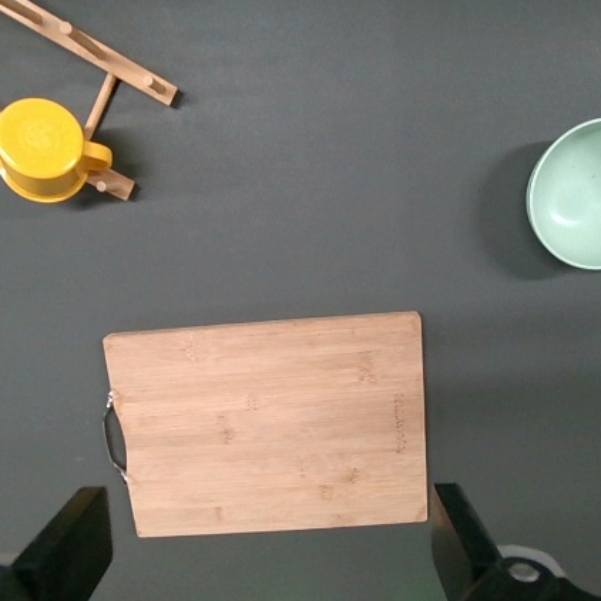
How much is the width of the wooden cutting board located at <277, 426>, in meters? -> 0.324 m.
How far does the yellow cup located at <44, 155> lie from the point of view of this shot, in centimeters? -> 44.9 cm.
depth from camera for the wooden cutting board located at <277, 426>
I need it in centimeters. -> 59.2 cm.
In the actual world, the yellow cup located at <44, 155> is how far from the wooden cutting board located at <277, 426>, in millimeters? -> 341 mm.
